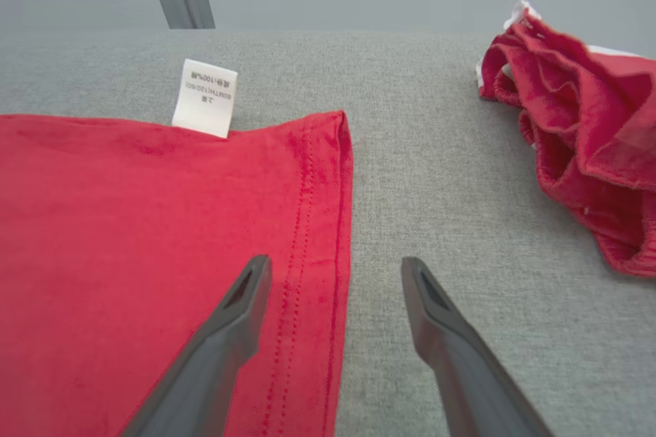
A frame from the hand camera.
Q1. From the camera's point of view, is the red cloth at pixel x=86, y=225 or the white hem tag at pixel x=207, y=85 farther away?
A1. the white hem tag

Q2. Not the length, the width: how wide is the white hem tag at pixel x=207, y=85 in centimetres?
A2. 2.6 cm

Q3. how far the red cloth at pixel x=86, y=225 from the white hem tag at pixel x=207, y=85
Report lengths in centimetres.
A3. 8.1 cm

